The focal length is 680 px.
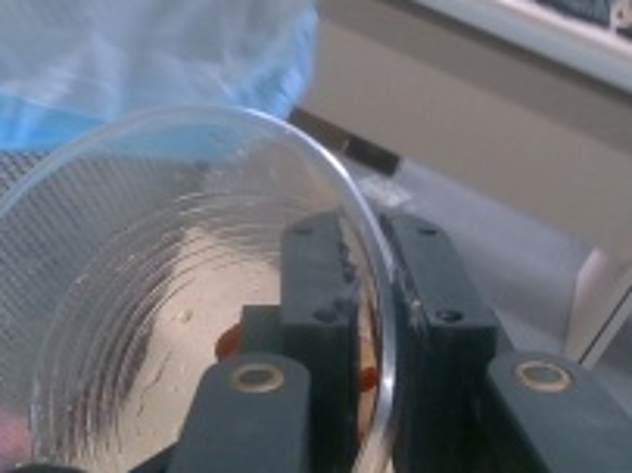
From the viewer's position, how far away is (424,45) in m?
1.479

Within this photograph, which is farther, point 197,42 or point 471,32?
point 471,32

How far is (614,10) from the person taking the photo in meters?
1.662

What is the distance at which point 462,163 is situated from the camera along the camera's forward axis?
1.558 meters

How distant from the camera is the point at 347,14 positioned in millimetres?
1518

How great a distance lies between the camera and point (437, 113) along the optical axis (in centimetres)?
153.2

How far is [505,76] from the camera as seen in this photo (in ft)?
4.723

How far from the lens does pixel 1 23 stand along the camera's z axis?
0.164m

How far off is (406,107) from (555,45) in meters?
0.348

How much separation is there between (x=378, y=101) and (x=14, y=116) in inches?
56.87

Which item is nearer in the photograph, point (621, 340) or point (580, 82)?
point (580, 82)

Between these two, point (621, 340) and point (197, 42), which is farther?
point (621, 340)

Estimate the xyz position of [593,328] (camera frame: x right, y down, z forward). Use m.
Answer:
(0.649, 0.215, 1.612)

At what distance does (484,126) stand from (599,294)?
0.524 m

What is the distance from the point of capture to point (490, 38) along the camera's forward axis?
142.3 cm

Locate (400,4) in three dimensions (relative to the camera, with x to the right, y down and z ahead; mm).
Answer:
(182, -505, 1465)

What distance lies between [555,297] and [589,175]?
564mm

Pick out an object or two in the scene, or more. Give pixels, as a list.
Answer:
- bowl (104, 315)
